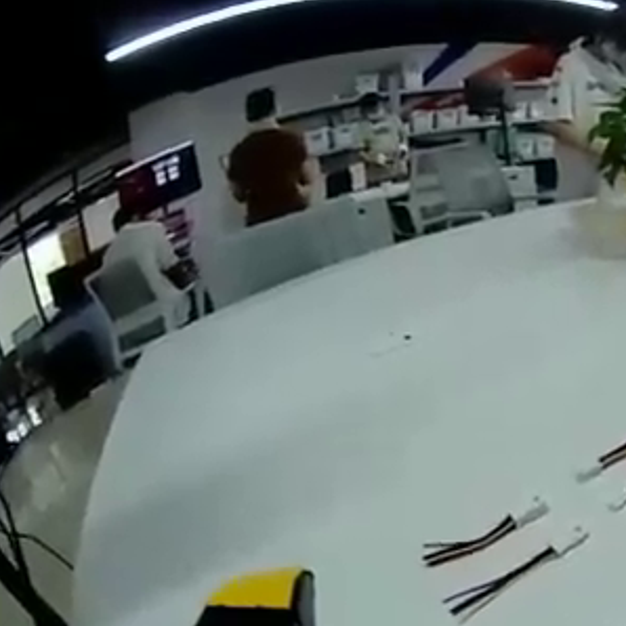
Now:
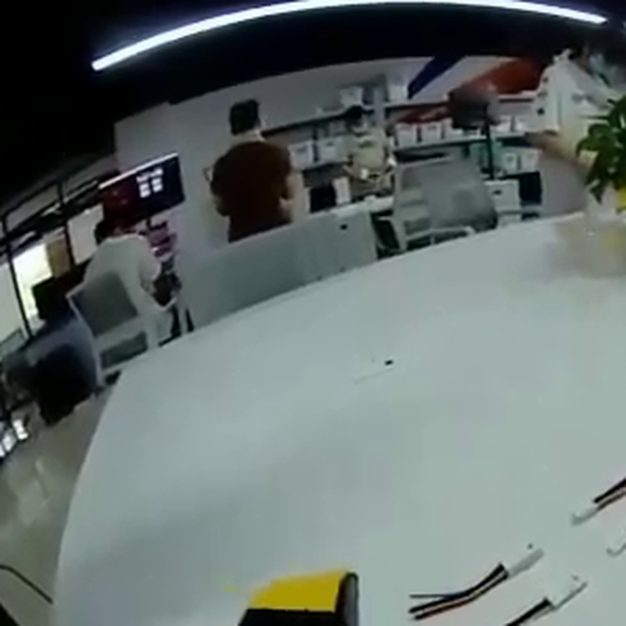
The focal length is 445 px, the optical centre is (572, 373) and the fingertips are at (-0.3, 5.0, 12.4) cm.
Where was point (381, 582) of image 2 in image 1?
[394, 535]
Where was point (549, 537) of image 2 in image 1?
[554, 492]
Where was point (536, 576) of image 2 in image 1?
[542, 527]
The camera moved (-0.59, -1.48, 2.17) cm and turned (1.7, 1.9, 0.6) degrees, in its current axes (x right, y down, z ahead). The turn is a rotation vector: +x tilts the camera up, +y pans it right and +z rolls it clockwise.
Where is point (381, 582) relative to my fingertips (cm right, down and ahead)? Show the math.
Match in image 1: (394, 535)
Lens distortion: too large to triangulate
Depth ≈ 24.9 cm
Right of the camera ≈ -12.5 cm
Down from the camera ≈ 13.8 cm
Offset = (right, down, depth) - fingertips = (-12.5, 13.8, 24.9) - (-0.3, 5.0, 12.4) = (-12.2, 8.8, 12.5) cm
Would the fingertips close on that exact spot? no
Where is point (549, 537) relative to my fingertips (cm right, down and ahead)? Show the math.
Match in image 1: (554, 492)
Lens distortion: too large to triangulate
Depth ≈ 28.6 cm
Right of the camera ≈ -1.5 cm
Down from the camera ≈ 11.1 cm
Offset = (right, down, depth) - fingertips = (-1.5, 11.1, 28.6) - (-0.3, 5.0, 12.4) = (-1.2, 6.1, 16.2) cm
Would the fingertips close on that exact spot? no
